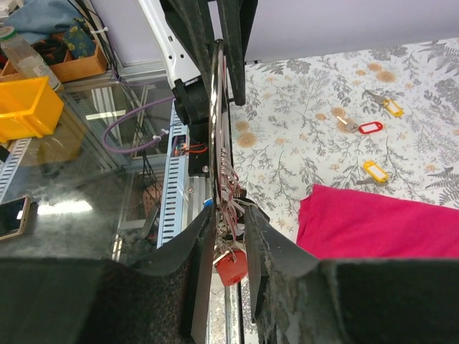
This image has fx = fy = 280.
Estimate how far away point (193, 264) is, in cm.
8.0
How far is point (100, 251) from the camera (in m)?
0.470
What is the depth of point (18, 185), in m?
0.574
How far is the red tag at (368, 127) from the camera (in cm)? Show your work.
Real size ≈ 4.8 cm
Opposite edges: (359, 130), (382, 125)
Size in the image = √((382 − 359)² + (130 − 125)²) = 24 px
Distance from the camera = focal length × real size / size in the image = 280 × 4.8 / 24 = 56.0 cm
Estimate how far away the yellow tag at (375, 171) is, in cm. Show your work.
Real size ≈ 4.8 cm
Opposite edges: (365, 162), (385, 181)
Size in the image = √((385 − 365)² + (181 − 162)²) = 28 px
Distance from the camera = focal length × real size / size in the image = 280 × 4.8 / 28 = 48.0 cm
